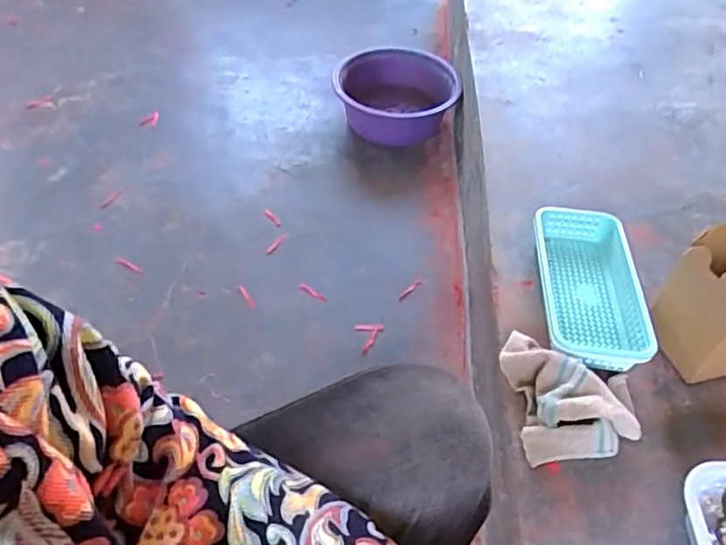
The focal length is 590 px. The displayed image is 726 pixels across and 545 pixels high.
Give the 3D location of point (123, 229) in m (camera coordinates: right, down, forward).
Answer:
(-0.472, -0.084, 1.166)

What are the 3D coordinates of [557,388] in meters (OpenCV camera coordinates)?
(0.231, 0.137, 0.705)

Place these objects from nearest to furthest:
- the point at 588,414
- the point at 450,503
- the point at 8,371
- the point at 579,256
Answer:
the point at 8,371 → the point at 450,503 → the point at 588,414 → the point at 579,256

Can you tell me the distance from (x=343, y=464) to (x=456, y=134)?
1.000m

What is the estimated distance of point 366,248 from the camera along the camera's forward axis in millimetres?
1134

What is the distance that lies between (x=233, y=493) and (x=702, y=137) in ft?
3.680

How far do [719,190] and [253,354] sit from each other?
0.850m

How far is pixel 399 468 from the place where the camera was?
15.87 inches

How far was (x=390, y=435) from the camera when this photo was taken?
0.408 metres

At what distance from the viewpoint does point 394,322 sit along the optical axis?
40.93 inches

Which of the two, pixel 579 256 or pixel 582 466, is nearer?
pixel 582 466

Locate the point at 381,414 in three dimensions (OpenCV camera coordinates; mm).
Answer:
(13, 100, 416)

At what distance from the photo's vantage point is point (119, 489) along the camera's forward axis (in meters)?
0.311

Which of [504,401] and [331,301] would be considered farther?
[331,301]

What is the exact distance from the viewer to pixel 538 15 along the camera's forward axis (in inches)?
54.79

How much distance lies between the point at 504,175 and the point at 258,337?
20.13 inches

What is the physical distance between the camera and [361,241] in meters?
1.141

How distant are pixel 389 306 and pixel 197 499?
2.419ft

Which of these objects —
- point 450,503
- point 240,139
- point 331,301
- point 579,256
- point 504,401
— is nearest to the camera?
point 450,503

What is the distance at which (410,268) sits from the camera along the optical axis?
3.627ft

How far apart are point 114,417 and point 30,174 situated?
1.212 meters

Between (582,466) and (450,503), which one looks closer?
(450,503)

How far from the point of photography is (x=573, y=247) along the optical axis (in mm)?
900
